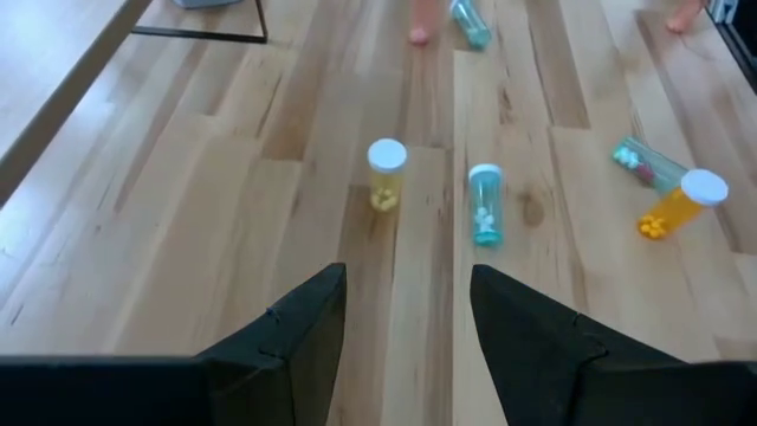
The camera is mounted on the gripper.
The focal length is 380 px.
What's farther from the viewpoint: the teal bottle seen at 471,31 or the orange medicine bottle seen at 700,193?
the teal bottle
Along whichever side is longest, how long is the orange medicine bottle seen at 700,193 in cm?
6.2 centimetres
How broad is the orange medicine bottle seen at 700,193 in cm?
2.4 centimetres
